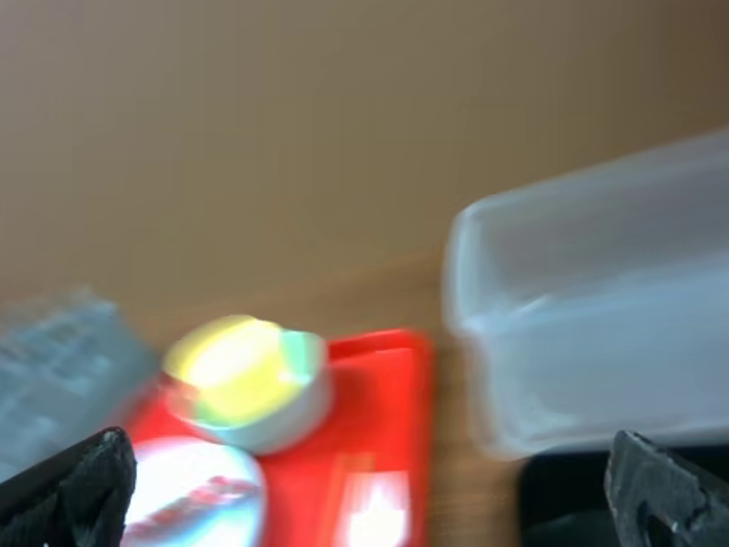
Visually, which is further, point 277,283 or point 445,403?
point 277,283

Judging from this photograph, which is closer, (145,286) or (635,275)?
(635,275)

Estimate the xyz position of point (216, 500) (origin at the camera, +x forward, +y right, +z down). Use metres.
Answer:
(0.355, -0.107, 0.164)

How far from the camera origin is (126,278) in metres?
0.720

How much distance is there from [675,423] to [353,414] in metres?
0.226

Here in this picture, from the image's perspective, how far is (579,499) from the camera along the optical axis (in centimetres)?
25.6

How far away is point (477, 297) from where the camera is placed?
314 millimetres

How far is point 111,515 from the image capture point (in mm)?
87

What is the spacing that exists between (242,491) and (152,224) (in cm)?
43.4

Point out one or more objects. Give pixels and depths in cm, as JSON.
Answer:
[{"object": "tub", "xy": [649, 321], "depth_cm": 35.8}, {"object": "black tray", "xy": [568, 494], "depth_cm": 25.6}]

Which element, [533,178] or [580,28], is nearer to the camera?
[580,28]

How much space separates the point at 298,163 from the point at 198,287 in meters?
0.249

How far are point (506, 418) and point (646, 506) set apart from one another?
0.265 meters

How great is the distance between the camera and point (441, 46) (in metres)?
0.513

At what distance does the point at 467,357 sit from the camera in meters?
0.412

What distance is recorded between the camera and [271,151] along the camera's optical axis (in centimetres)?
59.5

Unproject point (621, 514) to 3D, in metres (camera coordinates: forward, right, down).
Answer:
(0.090, 0.047, 0.044)

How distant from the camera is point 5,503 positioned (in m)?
0.064
